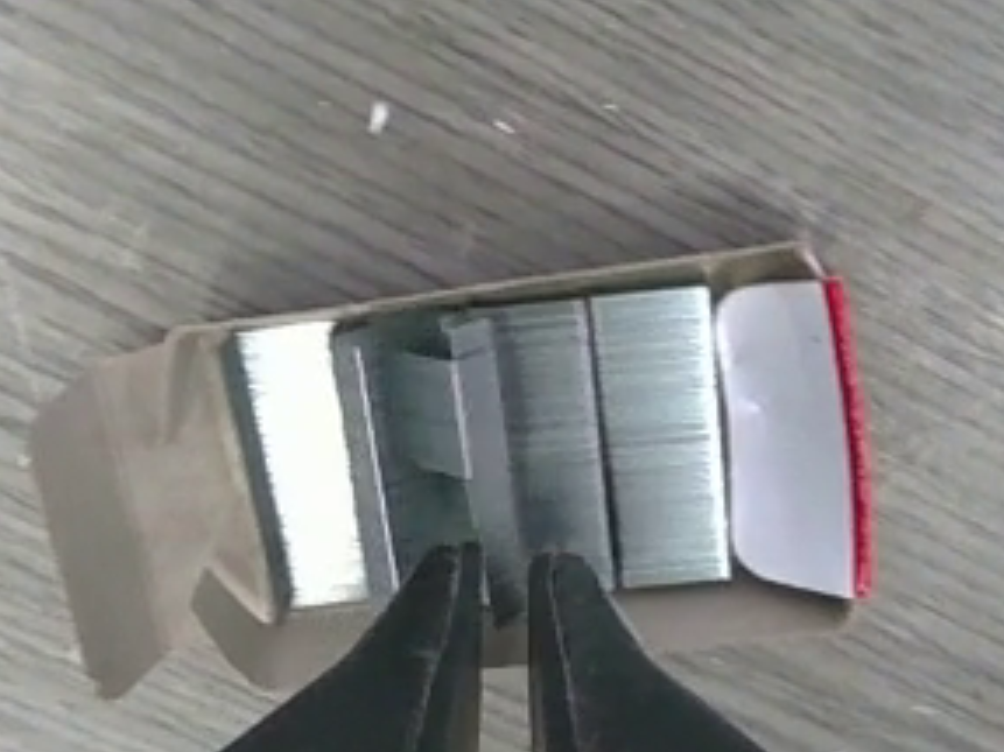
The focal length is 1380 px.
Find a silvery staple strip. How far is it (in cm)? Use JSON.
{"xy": [655, 334], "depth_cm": 14.7}
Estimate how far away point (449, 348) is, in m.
0.149
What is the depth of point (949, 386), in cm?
15.4
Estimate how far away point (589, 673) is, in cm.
10.6
